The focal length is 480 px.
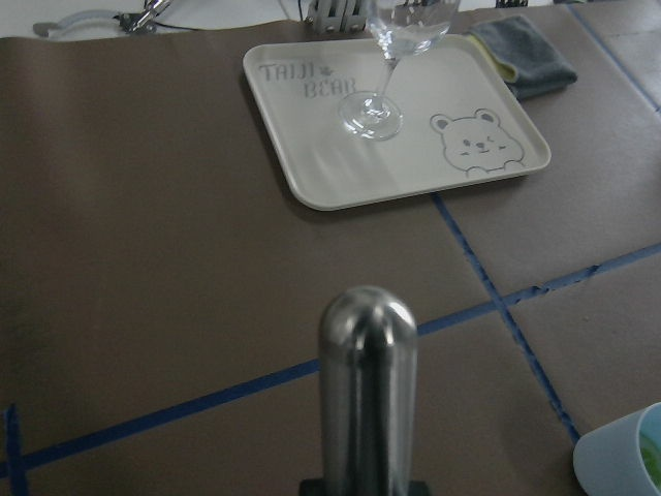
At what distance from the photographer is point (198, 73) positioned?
19.83 inches

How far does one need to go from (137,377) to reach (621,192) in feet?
1.77

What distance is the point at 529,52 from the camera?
2.025 ft

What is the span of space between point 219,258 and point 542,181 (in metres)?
0.36

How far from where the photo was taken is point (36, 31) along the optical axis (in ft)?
2.04

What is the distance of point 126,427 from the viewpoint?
1.094ft

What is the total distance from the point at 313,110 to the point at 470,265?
0.752ft

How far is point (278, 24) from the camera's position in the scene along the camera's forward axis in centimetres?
56.7

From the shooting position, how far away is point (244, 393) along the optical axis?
0.36m

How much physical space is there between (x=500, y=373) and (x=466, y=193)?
18.7 cm

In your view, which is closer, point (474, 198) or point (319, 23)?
point (474, 198)

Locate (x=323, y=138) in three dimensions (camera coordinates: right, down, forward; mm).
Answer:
(-7, -115, 495)

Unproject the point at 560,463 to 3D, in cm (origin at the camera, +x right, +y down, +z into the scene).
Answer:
(18.5, 17.1, 38.6)

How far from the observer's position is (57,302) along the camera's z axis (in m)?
0.36

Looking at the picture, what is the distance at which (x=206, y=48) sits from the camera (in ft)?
1.72

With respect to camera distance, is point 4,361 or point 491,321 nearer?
point 4,361

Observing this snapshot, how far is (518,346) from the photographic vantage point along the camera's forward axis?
1.405 ft

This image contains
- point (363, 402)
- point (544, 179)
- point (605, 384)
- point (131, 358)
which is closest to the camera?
point (363, 402)

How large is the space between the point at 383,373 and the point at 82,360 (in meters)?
0.32

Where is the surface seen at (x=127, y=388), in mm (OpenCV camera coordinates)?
(-147, 99, 346)

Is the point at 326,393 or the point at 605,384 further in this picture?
the point at 605,384

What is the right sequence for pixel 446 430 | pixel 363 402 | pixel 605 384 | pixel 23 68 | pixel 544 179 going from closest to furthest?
pixel 363 402 < pixel 446 430 < pixel 605 384 < pixel 23 68 < pixel 544 179

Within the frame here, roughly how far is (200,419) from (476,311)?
252 mm
